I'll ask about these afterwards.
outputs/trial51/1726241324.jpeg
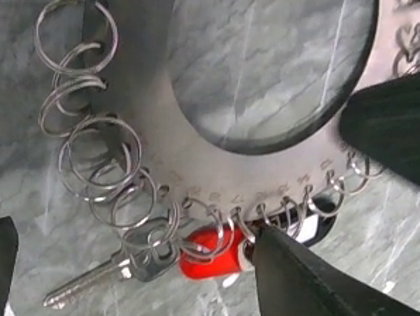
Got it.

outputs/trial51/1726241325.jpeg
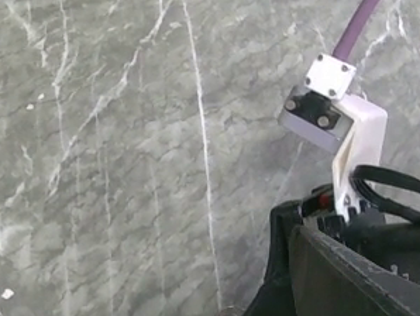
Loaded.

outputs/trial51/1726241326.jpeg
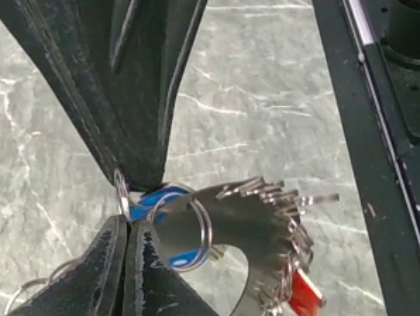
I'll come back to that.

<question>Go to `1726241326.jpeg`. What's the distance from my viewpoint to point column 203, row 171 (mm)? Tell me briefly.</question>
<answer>Point column 203, row 171 sits about 463 mm away.</answer>
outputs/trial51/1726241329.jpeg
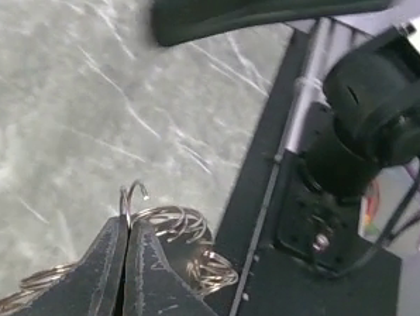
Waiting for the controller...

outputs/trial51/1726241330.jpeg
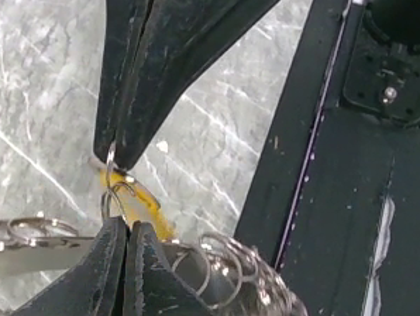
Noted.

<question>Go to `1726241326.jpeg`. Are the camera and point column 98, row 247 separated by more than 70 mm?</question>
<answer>yes</answer>
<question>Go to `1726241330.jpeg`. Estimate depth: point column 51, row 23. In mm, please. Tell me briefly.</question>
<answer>Somewhere near 468 mm.</answer>
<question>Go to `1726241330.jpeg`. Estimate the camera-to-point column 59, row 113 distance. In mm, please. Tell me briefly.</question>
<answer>Approximately 427 mm.</answer>
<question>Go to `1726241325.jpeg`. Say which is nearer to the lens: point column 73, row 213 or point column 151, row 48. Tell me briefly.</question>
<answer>Point column 73, row 213, by the look of it.</answer>
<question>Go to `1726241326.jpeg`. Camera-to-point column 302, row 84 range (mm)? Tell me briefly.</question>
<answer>Estimated at 503 mm.</answer>
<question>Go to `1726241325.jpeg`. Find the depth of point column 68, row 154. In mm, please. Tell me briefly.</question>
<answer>It's 359 mm away.</answer>
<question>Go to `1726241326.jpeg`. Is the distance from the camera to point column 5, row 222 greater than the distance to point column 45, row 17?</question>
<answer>yes</answer>
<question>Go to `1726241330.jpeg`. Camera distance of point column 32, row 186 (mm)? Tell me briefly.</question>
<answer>It's about 394 mm away.</answer>
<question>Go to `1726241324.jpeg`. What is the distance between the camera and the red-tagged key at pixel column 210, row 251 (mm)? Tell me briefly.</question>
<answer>I'd estimate 216 mm.</answer>
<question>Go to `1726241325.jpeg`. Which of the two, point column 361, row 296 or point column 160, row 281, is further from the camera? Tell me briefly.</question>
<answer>point column 160, row 281</answer>
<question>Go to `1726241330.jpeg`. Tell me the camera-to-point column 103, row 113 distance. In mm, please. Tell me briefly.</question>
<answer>Roughly 147 mm.</answer>
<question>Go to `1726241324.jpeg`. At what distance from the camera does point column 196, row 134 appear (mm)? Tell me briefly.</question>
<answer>Point column 196, row 134 sits about 195 mm away.</answer>
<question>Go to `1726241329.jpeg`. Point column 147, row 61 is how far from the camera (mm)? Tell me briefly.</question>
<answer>560 mm.</answer>
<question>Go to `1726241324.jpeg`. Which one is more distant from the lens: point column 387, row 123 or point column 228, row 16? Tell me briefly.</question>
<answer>That would be point column 228, row 16.</answer>
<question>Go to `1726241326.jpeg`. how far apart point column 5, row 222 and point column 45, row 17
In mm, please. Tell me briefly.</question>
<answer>I get 364 mm.</answer>
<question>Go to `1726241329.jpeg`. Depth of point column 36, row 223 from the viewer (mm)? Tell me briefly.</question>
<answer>The camera is 395 mm from point column 36, row 223.</answer>
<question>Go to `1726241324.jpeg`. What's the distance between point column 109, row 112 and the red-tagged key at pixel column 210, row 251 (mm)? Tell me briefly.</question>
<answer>Approximately 73 mm.</answer>
